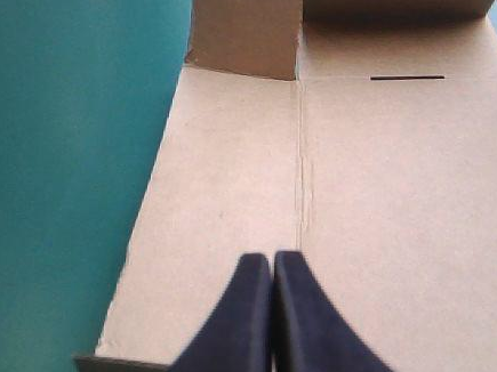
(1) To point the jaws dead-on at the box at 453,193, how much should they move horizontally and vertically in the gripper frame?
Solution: 12.2cm to the right; 8.9cm down
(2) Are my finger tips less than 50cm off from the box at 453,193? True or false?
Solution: true
